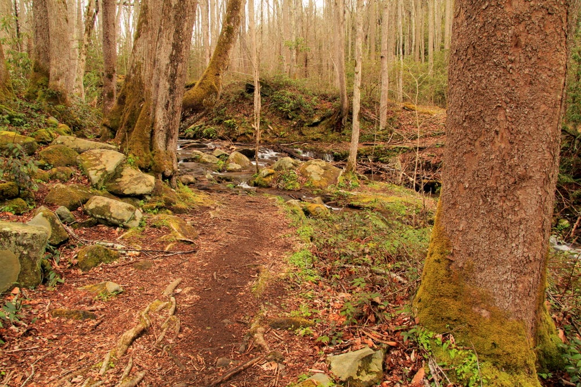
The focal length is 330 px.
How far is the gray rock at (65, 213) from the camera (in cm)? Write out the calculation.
Edge pixels: (59, 206), (70, 223)
True size ≈ 29.7 cm
Size in the image = √((70 − 59)² + (223 − 206)²) = 20 px
Distance = focal length × true size ÷ size in the image = 330 × 29.7 ÷ 20 = 490.1 cm
